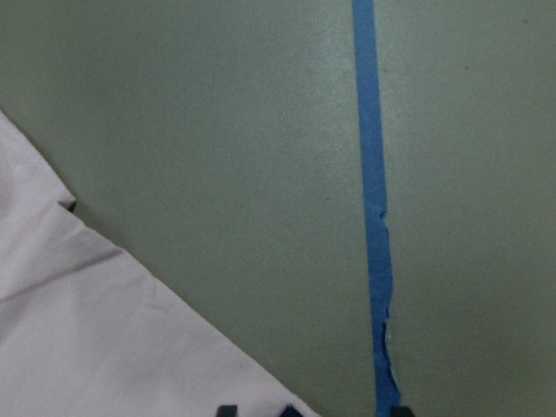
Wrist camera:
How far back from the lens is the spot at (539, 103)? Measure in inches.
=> 7.2
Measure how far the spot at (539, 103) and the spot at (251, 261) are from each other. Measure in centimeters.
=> 14.8
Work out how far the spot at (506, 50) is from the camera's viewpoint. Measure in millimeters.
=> 187
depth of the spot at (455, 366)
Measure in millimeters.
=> 162
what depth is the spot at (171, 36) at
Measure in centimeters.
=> 19.5
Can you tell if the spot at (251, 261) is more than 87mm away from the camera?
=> yes
